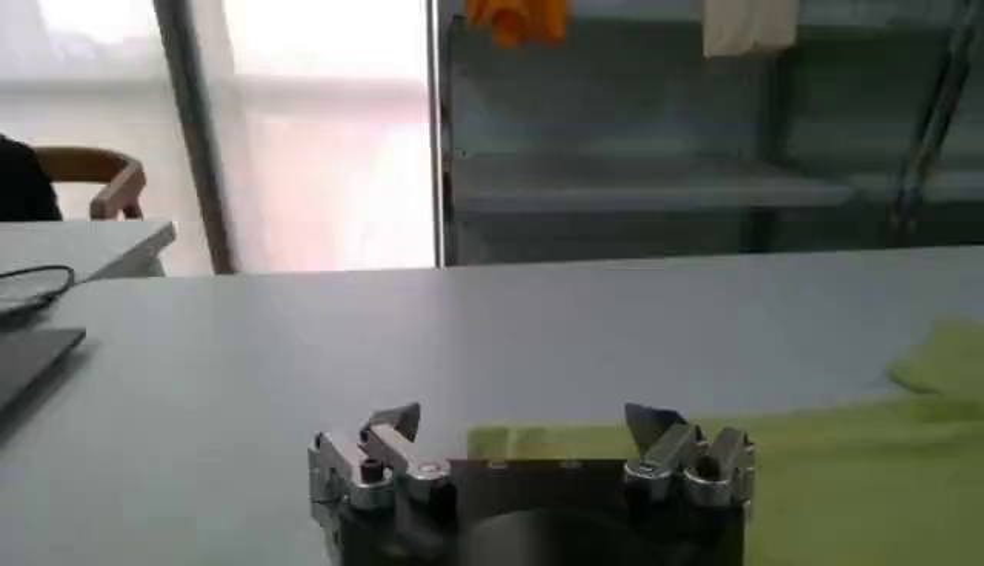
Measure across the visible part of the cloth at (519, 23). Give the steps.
True size ~ 17.0 cm
Opposite edges: (471, 23), (565, 23)
Size in the image = 565 - 471 = 94 px
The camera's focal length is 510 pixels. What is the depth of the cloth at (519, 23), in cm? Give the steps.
Depth = focal length * true size / size in the image = 510 * 17.0 / 94 = 92.2 cm
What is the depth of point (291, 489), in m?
0.241
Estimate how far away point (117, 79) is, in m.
1.426
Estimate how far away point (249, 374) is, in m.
0.328
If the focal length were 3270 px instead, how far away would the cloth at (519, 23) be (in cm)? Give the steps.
Depth = focal length * true size / size in the image = 3270 * 17.0 / 94 = 591.4 cm
